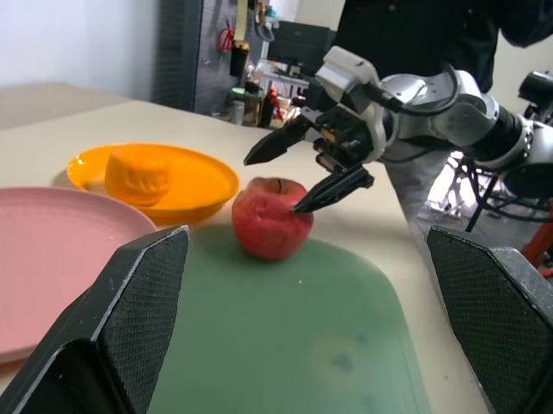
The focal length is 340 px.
Let's figure out how wide the pinkish-red toy apple @ (x=270, y=230) is. Give it in cm. Roughly is fine. Write numbers in words.
Answer: eight centimetres
Give me the range from the camera to the round pink plastic plate @ (x=60, y=235). Give it in cm. Roughly is fine. Write numbers in words.
Answer: thirty centimetres
dist the pinkish-red toy apple @ (x=270, y=230) to the round pink plastic plate @ (x=60, y=235)? Give it in cm. Roughly is fine. Write numbers in words.
Answer: eighteen centimetres
